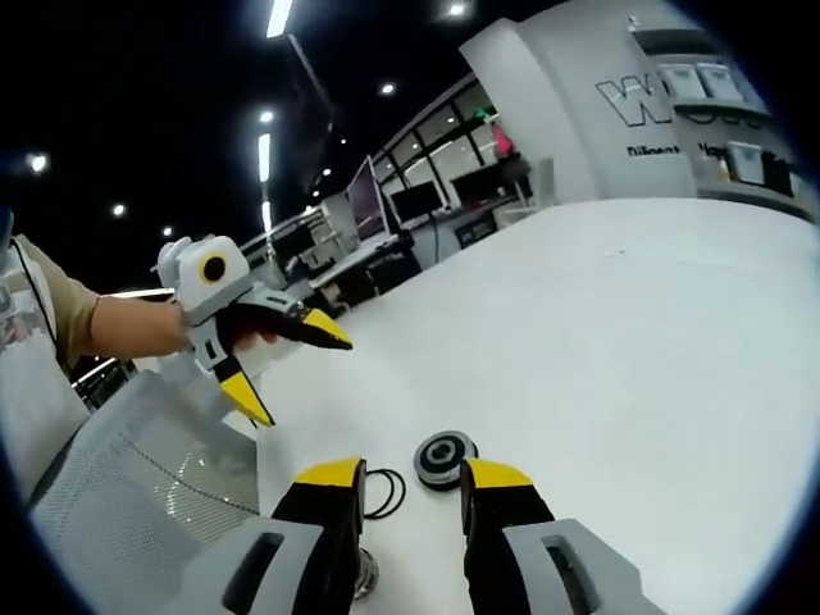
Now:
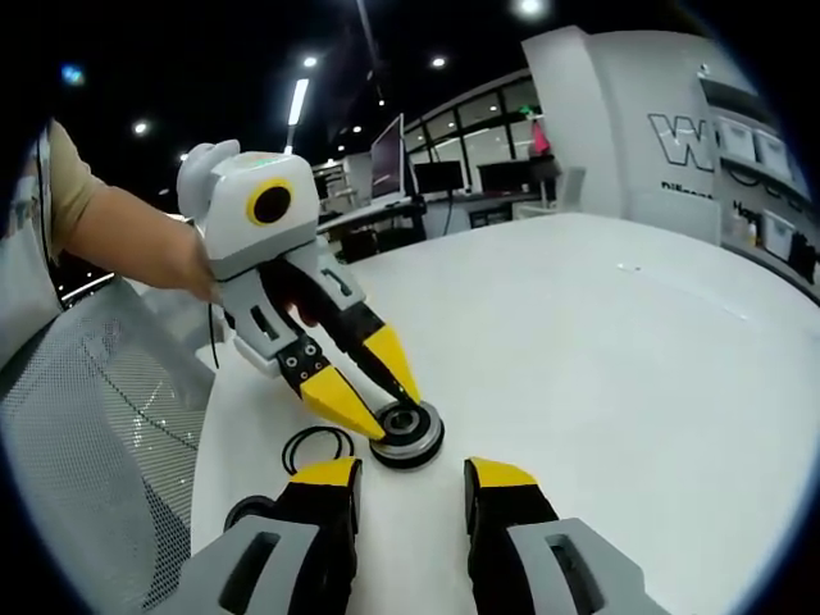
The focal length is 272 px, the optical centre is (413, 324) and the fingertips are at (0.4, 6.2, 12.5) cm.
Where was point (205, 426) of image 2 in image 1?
[258, 488]
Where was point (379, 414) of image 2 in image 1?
[422, 449]
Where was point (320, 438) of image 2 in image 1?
[375, 481]
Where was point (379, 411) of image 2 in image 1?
[422, 446]
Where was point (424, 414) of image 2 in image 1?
[459, 442]
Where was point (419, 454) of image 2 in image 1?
[458, 477]
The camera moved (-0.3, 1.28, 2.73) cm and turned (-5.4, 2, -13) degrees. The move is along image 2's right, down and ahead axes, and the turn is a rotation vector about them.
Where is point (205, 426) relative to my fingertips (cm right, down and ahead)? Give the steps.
Match in image 1: (258, 488)
Lens distortion: too large to triangulate
Depth by eye ~ 18.0 cm
Right of the camera ~ -18.8 cm
Down from the camera ~ 9.2 cm
Offset = (right, down, depth) - fingertips = (-18.8, 9.2, 18.0) - (0.4, 6.2, 12.5) = (-19.2, 3.0, 5.5) cm
Between the fingers? no
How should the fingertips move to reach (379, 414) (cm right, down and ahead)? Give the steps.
Match in image 1: (422, 449)
Lens distortion: small
Corrected for the turn = (422, 449) rotated by (5.4, -2, 13) degrees = (388, 417)
Parallax in x = 388 - 379 = 9 px, too small to triangulate
Depth by eye ~ 14.8 cm
Right of the camera ~ -1.9 cm
Down from the camera ~ 5.1 cm
Offset = (right, down, depth) - fingertips = (-1.9, 5.1, 14.8) - (0.4, 6.2, 12.5) = (-2.3, -1.1, 2.3) cm
Between the fingers? no
